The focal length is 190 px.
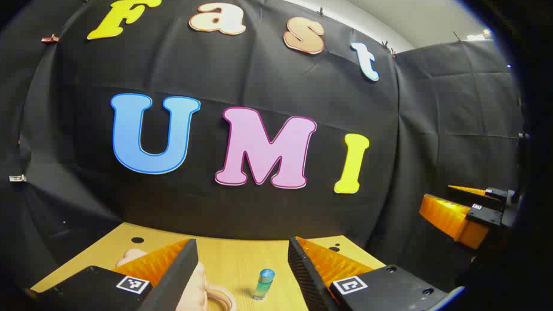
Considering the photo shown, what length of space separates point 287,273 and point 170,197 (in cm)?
52.3

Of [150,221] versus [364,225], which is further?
[364,225]

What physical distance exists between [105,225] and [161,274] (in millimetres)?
861

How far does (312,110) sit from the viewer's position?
2.464 feet

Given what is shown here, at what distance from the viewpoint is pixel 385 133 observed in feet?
2.88

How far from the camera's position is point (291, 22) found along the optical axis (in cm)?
70.2

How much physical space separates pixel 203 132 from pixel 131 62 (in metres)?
0.44

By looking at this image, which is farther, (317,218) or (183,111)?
(317,218)

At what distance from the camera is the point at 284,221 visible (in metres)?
0.76

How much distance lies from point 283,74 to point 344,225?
0.83 m

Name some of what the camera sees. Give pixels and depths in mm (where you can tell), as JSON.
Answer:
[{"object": "pink suitcase", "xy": [188, 308]}, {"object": "wooden table", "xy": [244, 268], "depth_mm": 536}, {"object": "small bottle", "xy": [263, 283], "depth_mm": 368}]

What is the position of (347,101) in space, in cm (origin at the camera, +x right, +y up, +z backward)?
(32.5, 27.1, -79.8)

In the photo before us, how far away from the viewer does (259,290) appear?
376 millimetres

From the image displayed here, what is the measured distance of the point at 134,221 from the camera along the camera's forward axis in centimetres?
58.9

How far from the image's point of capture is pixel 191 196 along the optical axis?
0.65 meters

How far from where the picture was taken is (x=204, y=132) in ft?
2.07

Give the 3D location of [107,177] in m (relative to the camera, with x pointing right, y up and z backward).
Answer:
(-0.641, -0.102, -0.529)

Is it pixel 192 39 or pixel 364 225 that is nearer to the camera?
pixel 192 39
